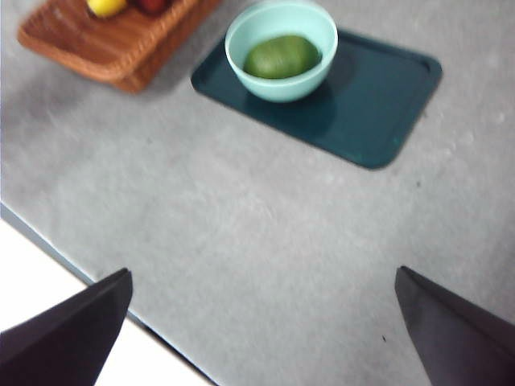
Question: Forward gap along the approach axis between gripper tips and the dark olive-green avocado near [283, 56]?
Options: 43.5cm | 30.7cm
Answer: 30.7cm

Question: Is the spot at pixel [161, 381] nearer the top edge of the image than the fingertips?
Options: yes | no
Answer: no

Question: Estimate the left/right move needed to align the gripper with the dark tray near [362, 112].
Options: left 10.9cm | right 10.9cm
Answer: right 10.9cm

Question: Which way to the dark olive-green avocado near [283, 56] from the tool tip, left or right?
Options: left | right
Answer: right

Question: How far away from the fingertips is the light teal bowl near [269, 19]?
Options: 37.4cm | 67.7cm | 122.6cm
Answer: 37.4cm

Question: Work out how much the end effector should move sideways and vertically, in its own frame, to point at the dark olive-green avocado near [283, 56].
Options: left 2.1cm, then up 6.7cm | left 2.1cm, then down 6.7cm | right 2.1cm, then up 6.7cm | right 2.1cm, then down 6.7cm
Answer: right 2.1cm, then up 6.7cm

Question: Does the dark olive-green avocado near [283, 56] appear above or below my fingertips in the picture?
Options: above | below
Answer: above

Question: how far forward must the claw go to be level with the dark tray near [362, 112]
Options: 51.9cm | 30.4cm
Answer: 30.4cm

